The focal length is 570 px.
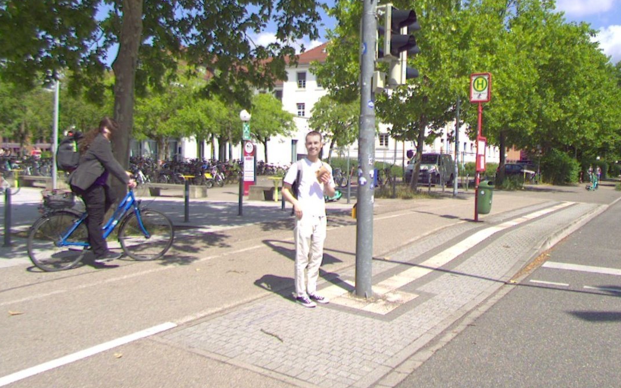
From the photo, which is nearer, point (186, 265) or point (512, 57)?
point (186, 265)

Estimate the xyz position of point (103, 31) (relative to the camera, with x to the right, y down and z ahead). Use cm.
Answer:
(-460, -349, 1302)

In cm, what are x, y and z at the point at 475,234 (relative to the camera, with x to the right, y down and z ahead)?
(310, 72, 1057)

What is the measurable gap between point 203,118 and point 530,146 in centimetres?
3397

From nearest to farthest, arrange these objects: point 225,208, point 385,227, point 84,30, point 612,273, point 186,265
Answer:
point 186,265 < point 612,273 < point 385,227 < point 84,30 < point 225,208

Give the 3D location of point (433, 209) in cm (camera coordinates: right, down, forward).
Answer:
(326, 40, 1493)

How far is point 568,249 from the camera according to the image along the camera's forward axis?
10.3 m

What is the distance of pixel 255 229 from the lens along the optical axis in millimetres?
10464

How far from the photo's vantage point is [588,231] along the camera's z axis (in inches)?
506

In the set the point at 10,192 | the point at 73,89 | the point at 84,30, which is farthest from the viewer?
the point at 73,89

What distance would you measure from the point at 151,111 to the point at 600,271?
23651 mm

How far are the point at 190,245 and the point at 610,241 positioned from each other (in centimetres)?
822

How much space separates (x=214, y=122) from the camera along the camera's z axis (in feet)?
107

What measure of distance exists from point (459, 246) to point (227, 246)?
3822 millimetres

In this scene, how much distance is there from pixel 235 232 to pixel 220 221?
177cm

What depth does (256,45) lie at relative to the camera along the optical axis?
12311 millimetres

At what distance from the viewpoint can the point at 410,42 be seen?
639 centimetres

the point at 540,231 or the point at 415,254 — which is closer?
the point at 415,254

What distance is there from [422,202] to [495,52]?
5932 millimetres

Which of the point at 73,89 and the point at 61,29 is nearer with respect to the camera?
the point at 61,29

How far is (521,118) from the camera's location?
2794cm

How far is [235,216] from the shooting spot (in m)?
12.7

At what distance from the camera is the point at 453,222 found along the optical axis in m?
12.3
